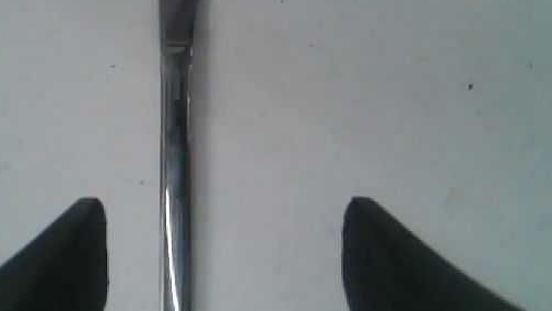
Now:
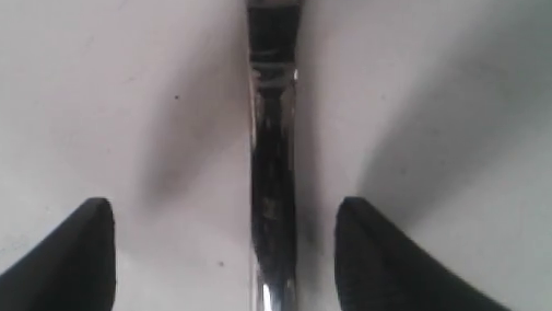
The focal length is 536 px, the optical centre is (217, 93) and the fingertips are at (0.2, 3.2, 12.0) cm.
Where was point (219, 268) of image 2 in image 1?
[139, 185]
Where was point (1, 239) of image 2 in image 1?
out of view
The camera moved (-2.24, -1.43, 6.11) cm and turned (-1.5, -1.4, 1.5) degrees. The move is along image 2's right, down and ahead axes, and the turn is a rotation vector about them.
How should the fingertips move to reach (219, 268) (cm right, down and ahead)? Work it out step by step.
Same point in image 1: (139, 185)
Lens distortion: small
Corrected for the turn = (139, 185) rotated by (1.5, 1.4, -1.5) degrees = (155, 172)
Parallax in y = 172 − 268 = -96 px
Pixels from centre = 172 − 93 = 79 px
Depth = (focal length × move down − pixels from centre × move ahead) / parallax = (536 × (-1.43) − 79 × 6.11) / (-96) = (-766.48 − 482.69) / (-96) = -1249.17 / (-96) = 13.0 cm
Right of the camera = (x − centre x) × depth / focal length = (219 − 217) × 13.0 / 536 = 0.0 cm
Down from the camera = (y − centre y) × depth / focal length = (268 − 93) × 13.0 / 536 = 4.2 cm
From the fingertips = (right, down, depth) − fingertips = (0.0, 4.2, 13.0) − (0.2, 3.2, 12.0) = (-0.2, 1.0, 1.0) cm
Between the fingers? maybe
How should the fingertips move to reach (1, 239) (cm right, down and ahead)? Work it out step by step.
Same point in image 1: out of view, so can't triangulate
Estimated depth ≈ 14.0 cm
Right of the camera = (x − centre x) × depth / focal length = (1 − 217) × 14.0 / 536 = -5.6 cm
Down from the camera = (y − centre y) × depth / focal length = (239 − 93) × 14.0 / 536 = 3.8 cm
From the fingertips = (right, down, depth) − fingertips = (-5.6, 3.8, 14.0) − (0.2, 3.2, 12.0) = (-5.8, 0.6, 2.0) cm
Between the fingers? no
